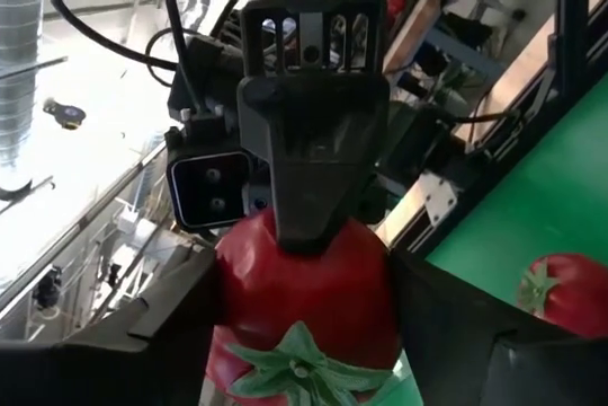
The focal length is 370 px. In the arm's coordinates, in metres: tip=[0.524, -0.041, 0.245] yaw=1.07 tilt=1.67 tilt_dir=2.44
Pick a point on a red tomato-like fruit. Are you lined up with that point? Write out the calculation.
Red tomato-like fruit: pixel (573, 293)
Where the gripper would land, going straight down: (305, 270)
Error right in the image ≈ 0.036 m
Error up in the image ≈ 0.113 m (measured in the arm's xy plane; from this camera angle, the point appears below the landing spot)
Image right, in the arm's axes = (cos(yaw), sin(yaw)) = (cos(1.07), sin(1.07)) = (0.480, 0.877)
Image up, in the arm's axes = (-sin(yaw), cos(yaw)) = (-0.877, 0.480)
Move = error right * image right + error up * image up = 0.036 * (0.480, 0.877) + 0.113 * (-0.877, 0.480) = (-0.082, 0.086) m
Target = tip + move = (0.524, -0.041) + (-0.082, 0.086) = (0.442, 0.045) m
Length of the move = sqrt((-0.082)^2 + 0.086^2) = 0.119 m
Lined up (within 0.02 m)? 0.119 >= 0.02, so no
